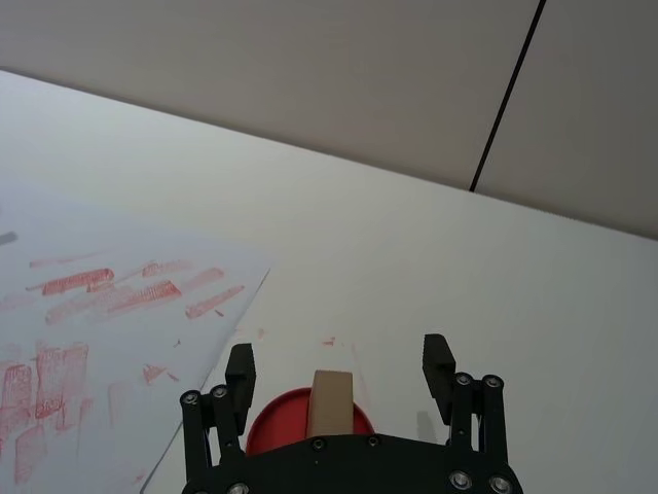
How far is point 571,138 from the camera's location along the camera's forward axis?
1.226 ft

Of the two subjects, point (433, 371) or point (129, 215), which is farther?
point (129, 215)

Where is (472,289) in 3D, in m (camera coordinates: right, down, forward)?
(0.109, 0.033, 0.312)

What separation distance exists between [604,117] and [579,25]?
84 mm

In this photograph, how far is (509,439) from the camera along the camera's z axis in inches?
8.87

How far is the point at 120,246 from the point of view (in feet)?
0.97

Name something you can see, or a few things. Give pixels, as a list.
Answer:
- stamp [329, 404]

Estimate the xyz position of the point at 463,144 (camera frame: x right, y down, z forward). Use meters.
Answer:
(0.132, -0.102, 0.403)

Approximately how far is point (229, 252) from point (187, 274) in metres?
0.04

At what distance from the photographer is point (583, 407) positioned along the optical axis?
248 millimetres

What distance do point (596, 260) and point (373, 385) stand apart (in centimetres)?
25.4

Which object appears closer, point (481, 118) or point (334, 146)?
point (481, 118)

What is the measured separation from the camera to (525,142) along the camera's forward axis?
0.39m

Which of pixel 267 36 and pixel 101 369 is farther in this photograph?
pixel 267 36

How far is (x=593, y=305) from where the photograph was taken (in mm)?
315

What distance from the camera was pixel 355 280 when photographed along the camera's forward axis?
0.30 metres

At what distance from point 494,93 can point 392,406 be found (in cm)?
29.4

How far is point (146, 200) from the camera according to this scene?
1.114ft
